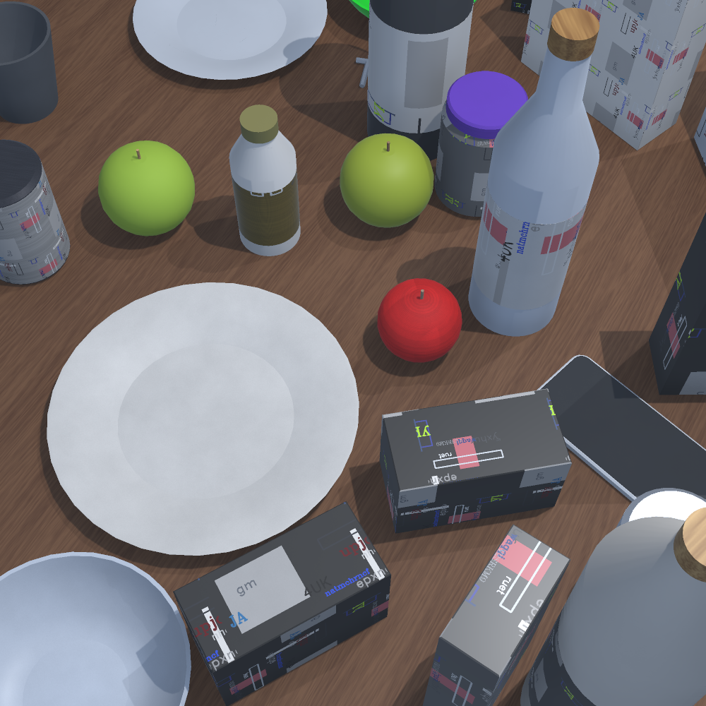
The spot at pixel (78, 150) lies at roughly 100 centimeters from the camera.
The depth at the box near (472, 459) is 74 centimeters.
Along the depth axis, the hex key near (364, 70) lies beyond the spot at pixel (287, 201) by 17 centimeters.
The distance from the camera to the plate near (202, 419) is 84 centimeters.
